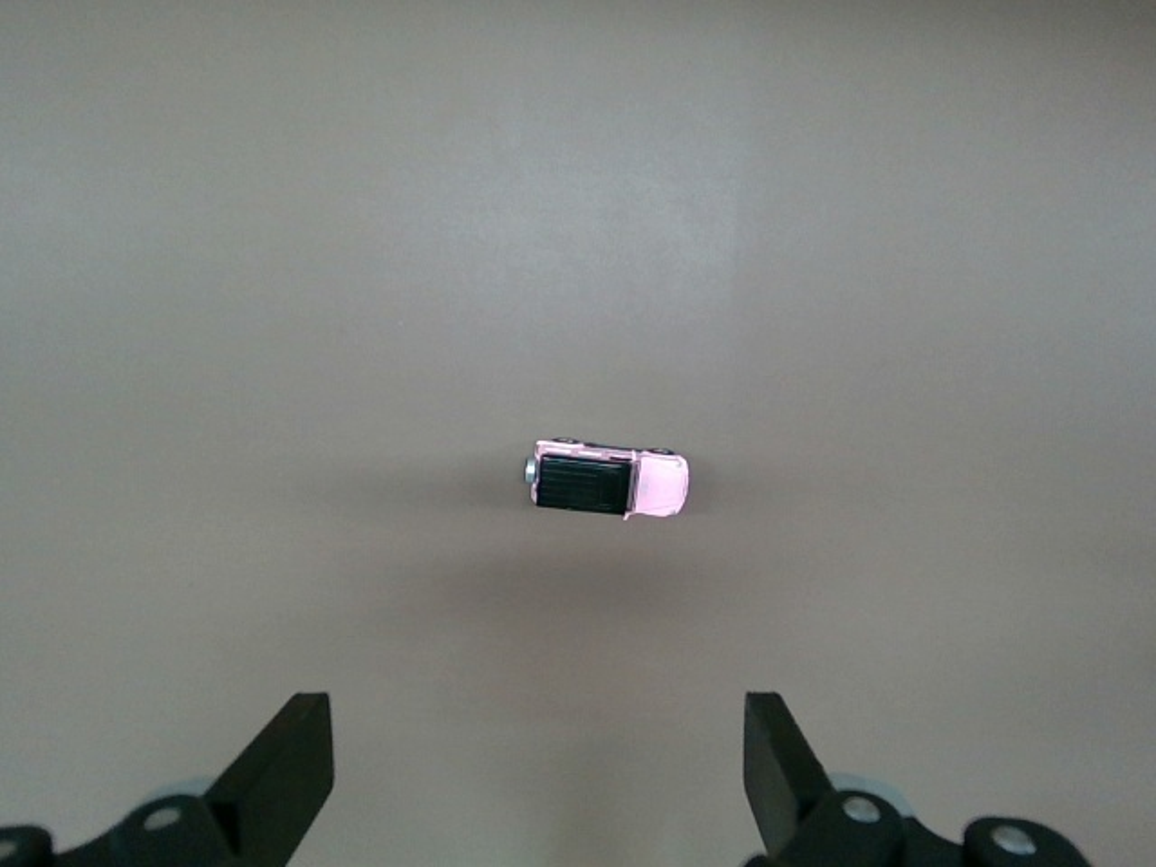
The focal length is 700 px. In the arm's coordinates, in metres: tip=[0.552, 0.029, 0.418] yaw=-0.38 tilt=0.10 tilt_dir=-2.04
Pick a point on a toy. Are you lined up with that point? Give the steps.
Toy: pixel (609, 484)
Spot straight below the gripper: (575, 421)
Offset right in the picture ≈ 0.026 m
Offset up in the picture ≈ -0.043 m
Picture right, in the arm's axes = (cos(yaw), sin(yaw)) = (cos(-0.38), sin(-0.38)) = (0.929, -0.371)
Picture up, in the arm's axes = (-sin(yaw), cos(yaw)) = (0.371, 0.929)
Move = offset right · picture right + offset up · picture up = 0.026 · (0.929, -0.371) + (-0.043) · (0.371, 0.929) = (0.008, -0.050) m
Goal = tip + move = (0.552, 0.029) + (0.008, -0.050) = (0.560, -0.021) m
Distance to move = √(0.008² + (-0.050)²) = 0.051 m
Lined up (within 0.02 m)? 0.051 ≥ 0.02, so no
